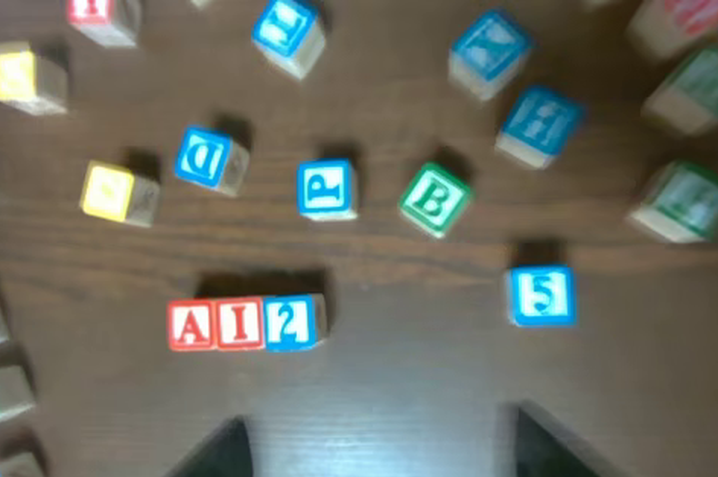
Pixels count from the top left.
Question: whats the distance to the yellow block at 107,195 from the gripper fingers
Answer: 28 cm

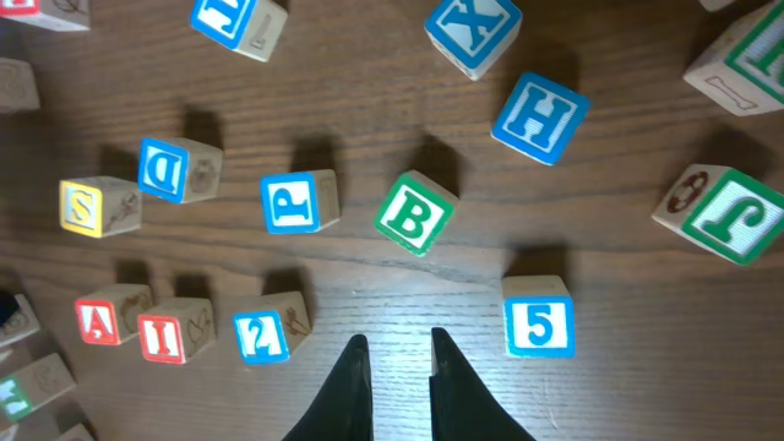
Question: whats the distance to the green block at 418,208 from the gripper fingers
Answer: 10 cm

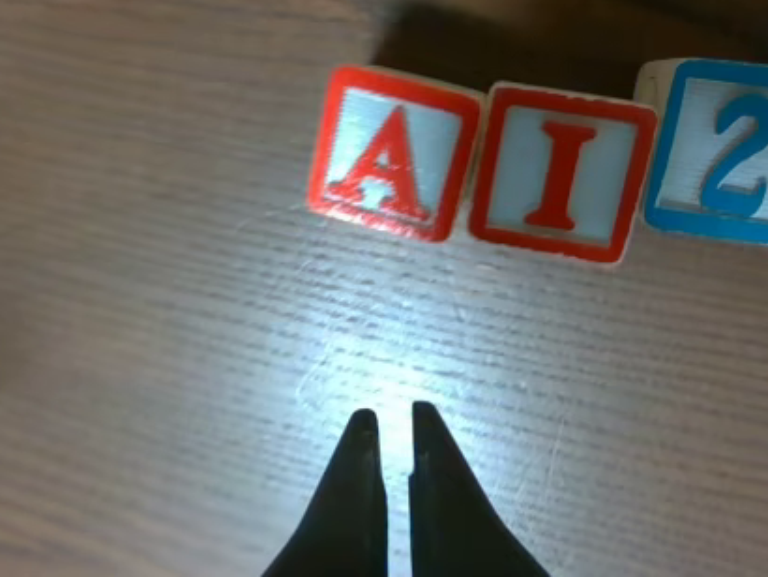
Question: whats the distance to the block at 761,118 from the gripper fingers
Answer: 8 cm

